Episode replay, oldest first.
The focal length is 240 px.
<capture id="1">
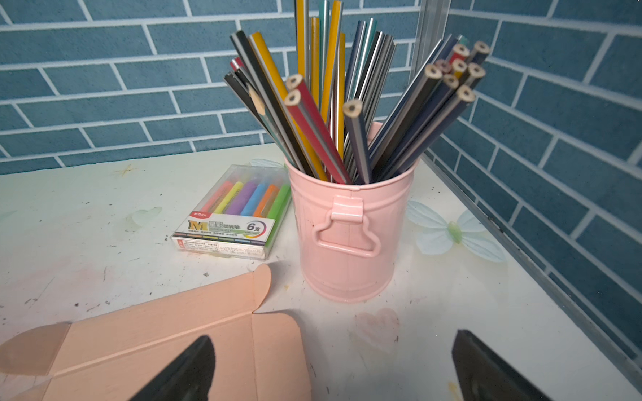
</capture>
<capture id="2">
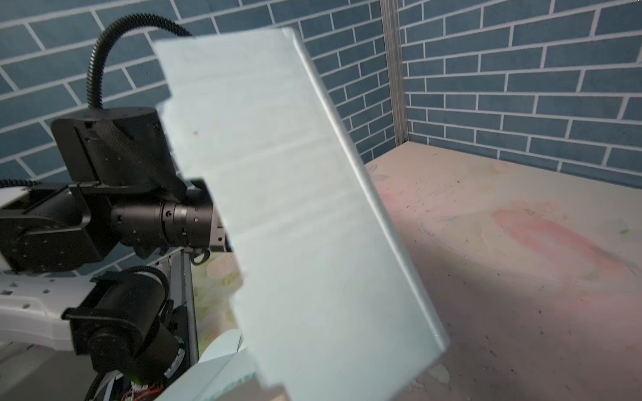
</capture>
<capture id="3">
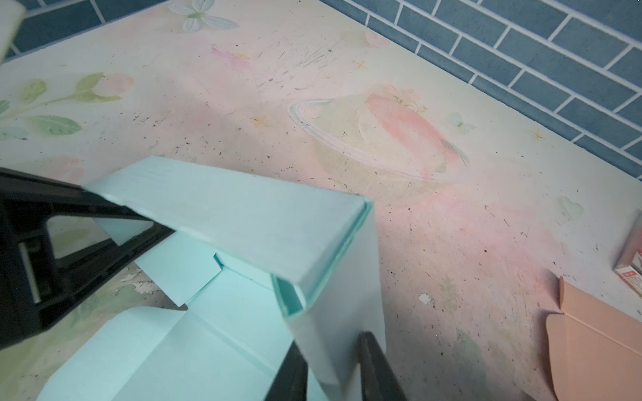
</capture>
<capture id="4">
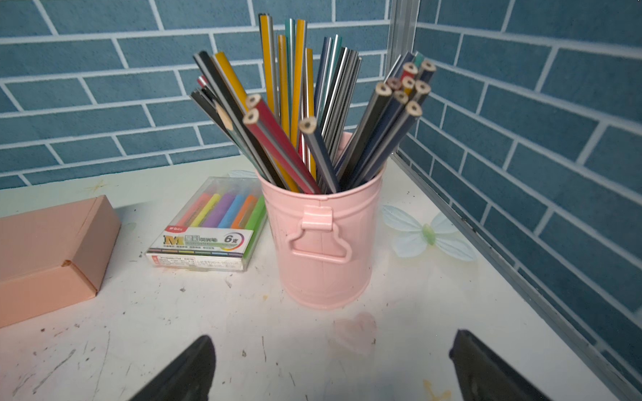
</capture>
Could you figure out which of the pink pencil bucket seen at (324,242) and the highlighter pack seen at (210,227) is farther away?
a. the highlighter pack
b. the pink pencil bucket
a
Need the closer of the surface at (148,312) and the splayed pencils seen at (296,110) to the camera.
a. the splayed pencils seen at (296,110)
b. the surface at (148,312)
a
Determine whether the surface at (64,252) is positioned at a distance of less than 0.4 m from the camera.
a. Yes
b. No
a
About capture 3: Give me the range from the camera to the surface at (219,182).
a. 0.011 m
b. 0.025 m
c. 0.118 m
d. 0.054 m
c
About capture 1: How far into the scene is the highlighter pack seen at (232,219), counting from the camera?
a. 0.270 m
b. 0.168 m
a
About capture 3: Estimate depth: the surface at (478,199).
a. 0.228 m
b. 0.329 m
b
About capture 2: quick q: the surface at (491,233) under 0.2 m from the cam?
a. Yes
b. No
b
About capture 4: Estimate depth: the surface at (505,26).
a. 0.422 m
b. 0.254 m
b
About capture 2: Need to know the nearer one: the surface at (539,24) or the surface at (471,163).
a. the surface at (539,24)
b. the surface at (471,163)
a
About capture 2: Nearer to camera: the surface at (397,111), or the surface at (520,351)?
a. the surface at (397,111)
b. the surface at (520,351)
b
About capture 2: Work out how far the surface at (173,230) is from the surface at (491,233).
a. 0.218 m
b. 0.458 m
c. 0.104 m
b
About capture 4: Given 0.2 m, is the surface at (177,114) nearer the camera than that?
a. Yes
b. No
b
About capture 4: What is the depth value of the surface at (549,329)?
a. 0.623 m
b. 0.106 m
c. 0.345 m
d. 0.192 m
d
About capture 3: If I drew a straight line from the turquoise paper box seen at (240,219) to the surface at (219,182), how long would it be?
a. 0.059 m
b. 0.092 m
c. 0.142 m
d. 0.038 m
d
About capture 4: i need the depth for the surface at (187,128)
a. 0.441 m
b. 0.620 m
a
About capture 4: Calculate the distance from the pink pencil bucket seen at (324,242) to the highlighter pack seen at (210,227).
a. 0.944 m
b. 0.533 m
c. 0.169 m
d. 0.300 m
c
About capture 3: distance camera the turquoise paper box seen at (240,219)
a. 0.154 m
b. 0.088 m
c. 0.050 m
b
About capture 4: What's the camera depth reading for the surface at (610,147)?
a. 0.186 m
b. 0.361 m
a
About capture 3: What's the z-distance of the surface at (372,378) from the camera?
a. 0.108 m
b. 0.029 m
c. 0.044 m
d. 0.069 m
d
